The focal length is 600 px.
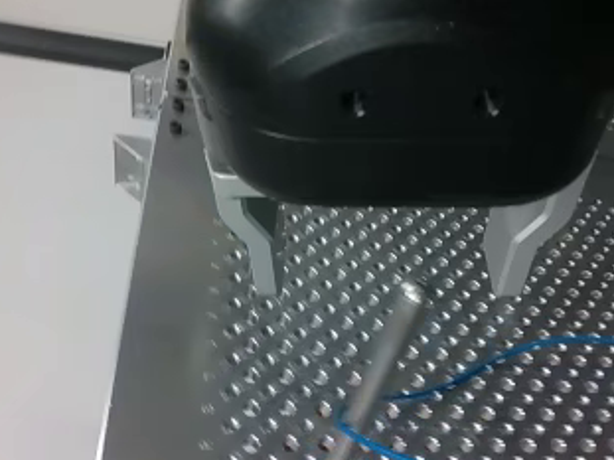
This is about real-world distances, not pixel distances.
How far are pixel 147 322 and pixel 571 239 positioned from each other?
1.113 feet

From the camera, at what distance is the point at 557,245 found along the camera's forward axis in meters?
0.474

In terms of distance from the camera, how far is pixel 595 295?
445 mm

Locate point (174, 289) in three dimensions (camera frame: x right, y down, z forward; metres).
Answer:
(-0.081, 0.037, 0.375)

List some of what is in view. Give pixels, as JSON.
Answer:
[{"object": "cable", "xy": [551, 342]}]

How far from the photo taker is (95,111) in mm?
524

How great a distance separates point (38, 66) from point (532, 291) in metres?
0.462

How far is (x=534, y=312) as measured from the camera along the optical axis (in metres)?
0.421

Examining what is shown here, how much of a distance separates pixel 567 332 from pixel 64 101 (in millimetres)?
440

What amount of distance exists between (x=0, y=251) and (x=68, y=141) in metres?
0.125

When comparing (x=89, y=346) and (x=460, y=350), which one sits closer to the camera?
(x=89, y=346)

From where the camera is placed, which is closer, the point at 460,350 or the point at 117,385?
the point at 117,385

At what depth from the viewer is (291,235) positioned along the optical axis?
1.396 feet

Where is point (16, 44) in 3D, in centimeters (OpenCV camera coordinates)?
(-26.7, -17.1, 57.9)

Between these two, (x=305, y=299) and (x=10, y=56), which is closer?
(x=305, y=299)

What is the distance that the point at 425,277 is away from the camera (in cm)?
42.1

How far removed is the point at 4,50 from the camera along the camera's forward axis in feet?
1.903

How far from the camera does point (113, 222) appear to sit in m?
0.422
